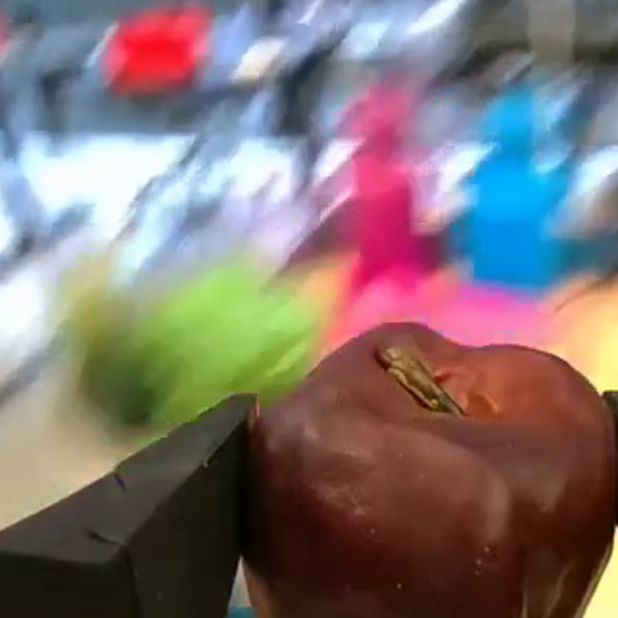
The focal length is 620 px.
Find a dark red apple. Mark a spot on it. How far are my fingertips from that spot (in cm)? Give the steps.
Where the fingertips would meet: pixel (414, 420), depth ~ 11.0 cm
Dark red apple: pixel (428, 469), depth ~ 7.9 cm
Forward = object depth - fingertip depth = 7.9 - 11.0 = -3.1 cm
Right of the fingertips ~ -0.1 cm
Down from the fingertips ~ 0.1 cm
Straight-line distance = sqrt(forward**2 + right**2 + down**2) = sqrt((-3.1)**2 + (-0.1)**2 + 0.1**2) = 3.1 cm
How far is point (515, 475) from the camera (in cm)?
8.0
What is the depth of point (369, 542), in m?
0.078
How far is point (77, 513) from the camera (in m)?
0.064
